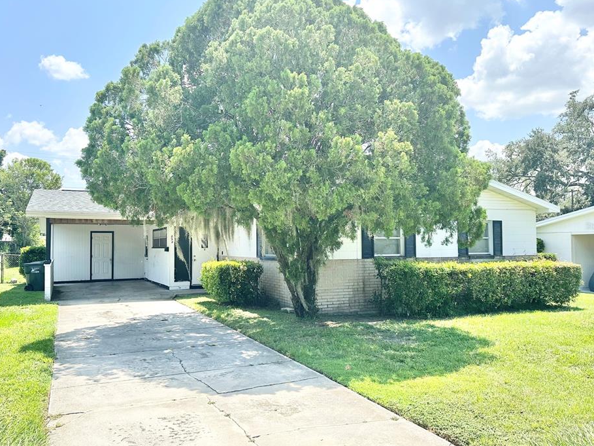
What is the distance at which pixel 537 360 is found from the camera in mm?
6182

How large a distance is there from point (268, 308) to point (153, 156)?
199 inches

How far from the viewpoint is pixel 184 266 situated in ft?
51.4

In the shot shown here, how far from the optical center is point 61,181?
121 ft

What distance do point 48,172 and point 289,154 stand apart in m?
34.2

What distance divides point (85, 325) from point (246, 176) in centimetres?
486

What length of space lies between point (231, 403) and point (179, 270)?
37.1ft

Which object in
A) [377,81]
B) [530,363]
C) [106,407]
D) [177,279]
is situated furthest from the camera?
[177,279]

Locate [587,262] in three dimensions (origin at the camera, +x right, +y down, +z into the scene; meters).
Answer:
(11.06, 1.51, 17.99)

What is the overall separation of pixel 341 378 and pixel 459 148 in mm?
5776

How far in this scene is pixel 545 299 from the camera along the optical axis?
428 inches

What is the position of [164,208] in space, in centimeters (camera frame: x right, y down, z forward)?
(-241, -27, 846)

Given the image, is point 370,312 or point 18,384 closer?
point 18,384

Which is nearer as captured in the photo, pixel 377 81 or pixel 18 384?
pixel 18 384

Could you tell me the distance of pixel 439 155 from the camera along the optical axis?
27.2ft

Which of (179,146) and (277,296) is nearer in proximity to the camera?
(179,146)

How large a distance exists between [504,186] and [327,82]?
8957 millimetres

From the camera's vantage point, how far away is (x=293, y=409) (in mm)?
4584

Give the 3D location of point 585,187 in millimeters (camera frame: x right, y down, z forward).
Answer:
(17562, -2165, 28722)

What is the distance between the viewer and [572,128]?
29.6m

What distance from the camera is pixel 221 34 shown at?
29.9 ft

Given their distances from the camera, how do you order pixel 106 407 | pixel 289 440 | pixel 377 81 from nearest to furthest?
1. pixel 289 440
2. pixel 106 407
3. pixel 377 81

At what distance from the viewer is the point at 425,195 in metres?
8.16
